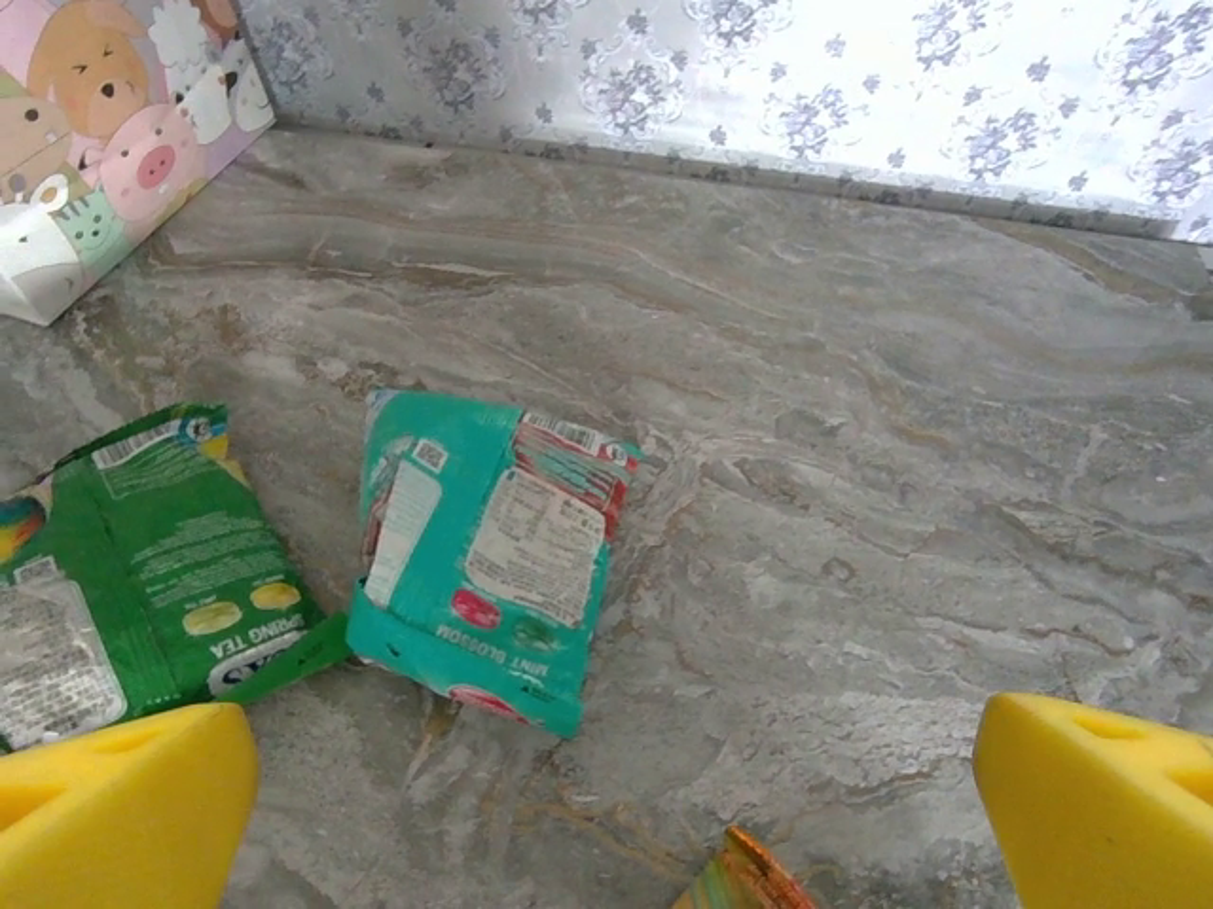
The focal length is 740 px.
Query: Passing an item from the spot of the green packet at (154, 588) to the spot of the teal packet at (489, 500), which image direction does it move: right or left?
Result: Right.
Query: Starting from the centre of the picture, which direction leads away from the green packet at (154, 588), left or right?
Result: Right.
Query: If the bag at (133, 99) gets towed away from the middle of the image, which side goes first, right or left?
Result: Left.
